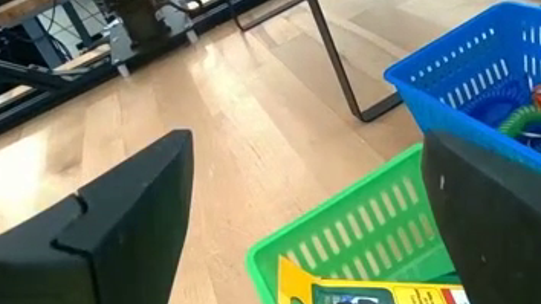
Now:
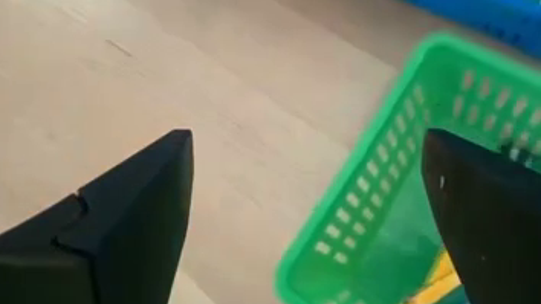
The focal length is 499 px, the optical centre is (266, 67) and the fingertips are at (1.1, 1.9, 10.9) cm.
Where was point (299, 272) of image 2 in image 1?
[265, 255]
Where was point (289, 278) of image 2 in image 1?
[255, 254]
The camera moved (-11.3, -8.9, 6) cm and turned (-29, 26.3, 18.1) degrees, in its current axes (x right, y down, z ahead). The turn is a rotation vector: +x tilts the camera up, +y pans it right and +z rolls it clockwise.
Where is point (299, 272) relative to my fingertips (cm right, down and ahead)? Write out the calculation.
Match in image 1: (265, 255)
Lens distortion: small
Corrected for the turn = (265, 255) rotated by (29, -26.3, -18.1) degrees = (47, 28)
Shift in x = 47 - 299 = -252 px
Pixels from centre = 47 - 266 = -219 px
Depth = (focal length * move right - pixels from centre * move ahead) / shift = (499 * (-11.3) - (-219) * 6) / (-252) = (-5638.7 - (-1314)) / (-252) = -4324.7 / (-252) = 17.2 cm
Right of the camera = (x - centre x) * depth / focal length = (299 - 266) * 17.2 / 499 = 1.1 cm
Down from the camera = (y - centre y) * depth / focal length = (272 - 67) * 17.2 / 499 = 7.1 cm
Offset = (right, down, depth) - fingertips = (1.1, 7.1, 17.2) - (1.1, 1.9, 10.9) = (0.0, 5.2, 6.3) cm
Is that point where the fingertips would close? no
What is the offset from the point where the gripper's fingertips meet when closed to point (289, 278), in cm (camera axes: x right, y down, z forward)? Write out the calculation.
Match in image 1: (255, 254)
Lens distortion: small
Corrected for the turn = (255, 254) rotated by (29, -26.3, -18.1) degrees = (36, 31)
Shift in x = 36 - 289 = -253 px
Pixels from centre = 36 - 266 = -230 px
Depth = (focal length * move right - pixels from centre * move ahead) / shift = (499 * (-11.3) - (-230) * 6) / (-253) = (-5638.7 - (-1380)) / (-253) = -4258.7 / (-253) = 16.8 cm
Right of the camera = (x - centre x) * depth / focal length = (289 - 266) * 16.8 / 499 = 0.8 cm
Down from the camera = (y - centre y) * depth / focal length = (278 - 67) * 16.8 / 499 = 7.1 cm
Offset = (right, down, depth) - fingertips = (0.8, 7.1, 16.8) - (1.1, 1.9, 10.9) = (-0.3, 5.2, 5.9) cm
Is that point where the fingertips would close? no
